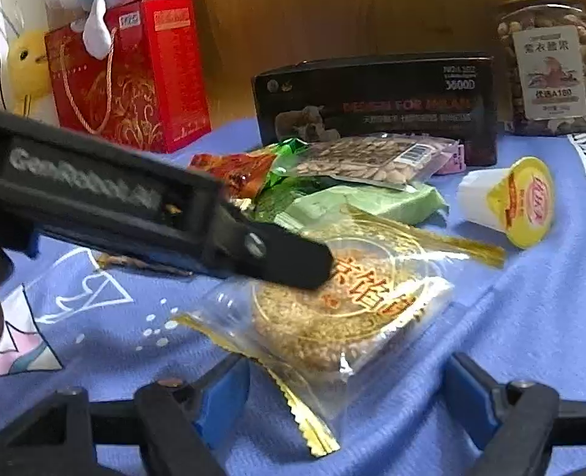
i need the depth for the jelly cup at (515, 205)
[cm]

20.4

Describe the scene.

Packaged snacks are spread on a blue patterned cloth, with a round seeded cake in a clear wrapper near the front. Behind them are a red gift bag, a black box and a jar of nuts. A dark arm with white lettering reaches in from the left.

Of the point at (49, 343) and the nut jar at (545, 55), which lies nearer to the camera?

point at (49, 343)

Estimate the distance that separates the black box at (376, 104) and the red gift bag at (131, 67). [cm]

32.5

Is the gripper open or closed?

It's open.

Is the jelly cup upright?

No, it is lying on its side.

